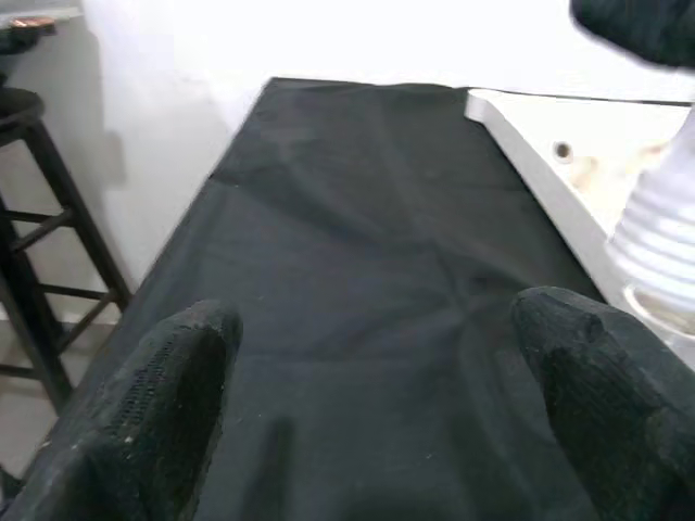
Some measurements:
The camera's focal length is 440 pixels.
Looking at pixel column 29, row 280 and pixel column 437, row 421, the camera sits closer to pixel column 437, row 421.
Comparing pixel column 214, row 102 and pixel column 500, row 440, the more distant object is pixel column 214, row 102.
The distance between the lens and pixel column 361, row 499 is 183 mm.
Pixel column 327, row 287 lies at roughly 286 mm from the camera.
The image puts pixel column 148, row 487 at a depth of 62 mm.
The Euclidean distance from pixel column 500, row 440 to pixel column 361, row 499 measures 72 mm.
